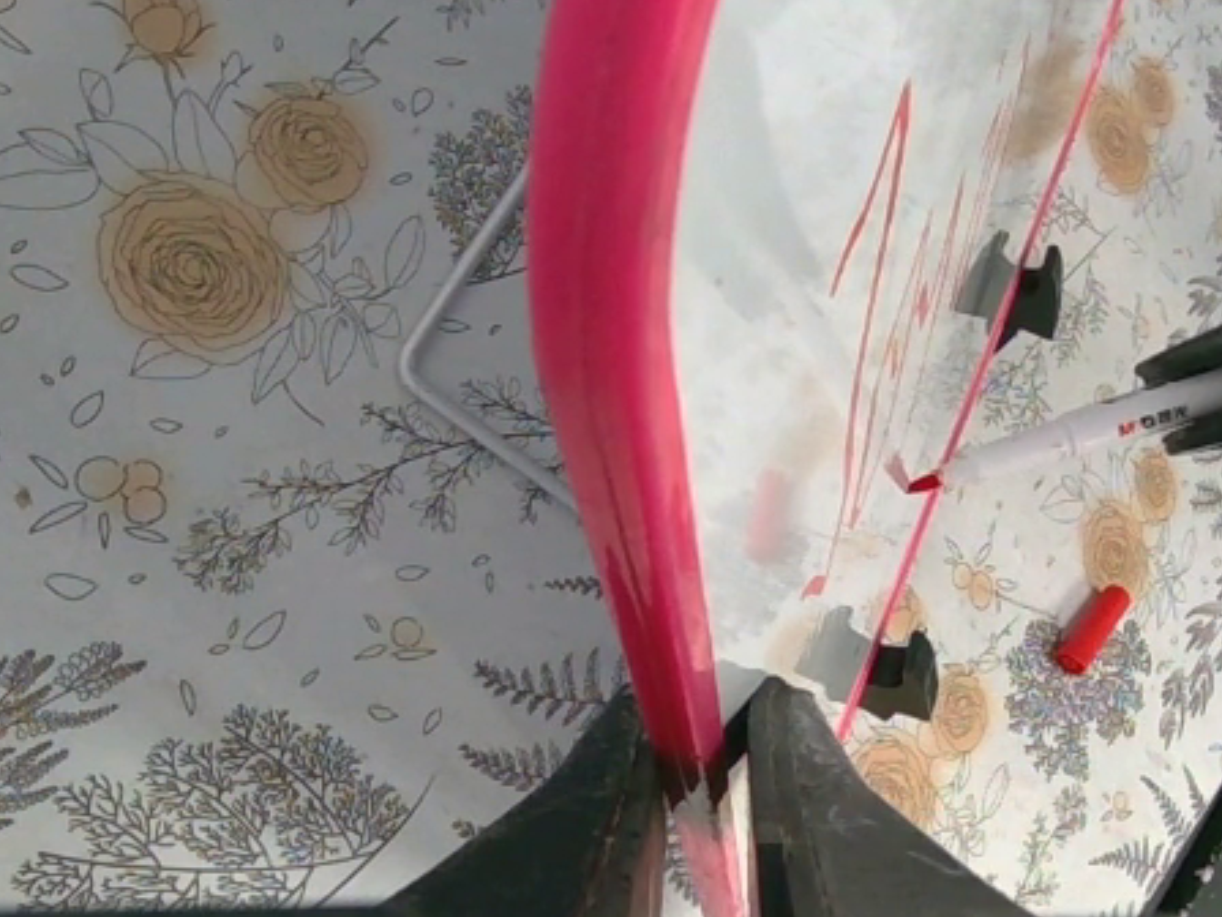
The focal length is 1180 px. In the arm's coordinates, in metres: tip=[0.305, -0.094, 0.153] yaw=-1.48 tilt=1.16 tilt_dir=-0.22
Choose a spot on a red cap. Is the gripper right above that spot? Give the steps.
Red cap: at (1095, 623)
Spot straight below the gripper: (357, 746)
Offset right in the picture ≈ 0.260 m
Offset up in the picture ≈ 0.051 m
Picture right, in the arm's axes = (cos(yaw), sin(yaw)) = (cos(-1.48), sin(-1.48)) = (0.091, -0.996)
Picture up, in the arm's axes = (-sin(yaw), cos(yaw)) = (0.996, 0.091)
Move = offset right × picture right + offset up × picture up = 0.260 × (0.091, -0.996) + 0.051 × (0.996, 0.091) = (0.074, -0.254) m
Target = tip + move = (0.305, -0.094) + (0.074, -0.254) = (0.379, -0.348) m
Distance to move = √(0.074² + (-0.254)²) = 0.265 m
Lined up (within 0.02 m)? 0.265 ≥ 0.02, so no
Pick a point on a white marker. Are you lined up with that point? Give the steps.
White marker: at (1152, 410)
Spot straight below the gripper: (357, 746)
Offset right in the picture ≈ 0.118 m
Offset up in the picture ≈ 0.068 m
Picture right, in the arm's axes = (cos(yaw), sin(yaw)) = (cos(-1.48), sin(-1.48)) = (0.091, -0.996)
Picture up, in the arm's axes = (-sin(yaw), cos(yaw)) = (0.996, 0.091)
Move = offset right × picture right + offset up × picture up = 0.118 × (0.091, -0.996) + 0.068 × (0.996, 0.091) = (0.078, -0.111) m
Target = tip + move = (0.305, -0.094) + (0.078, -0.111) = (0.383, -0.205) m
Distance to move = √(0.078² + (-0.111)²) = 0.136 m
Lined up (within 0.02 m)? 0.136 ≥ 0.02, so no
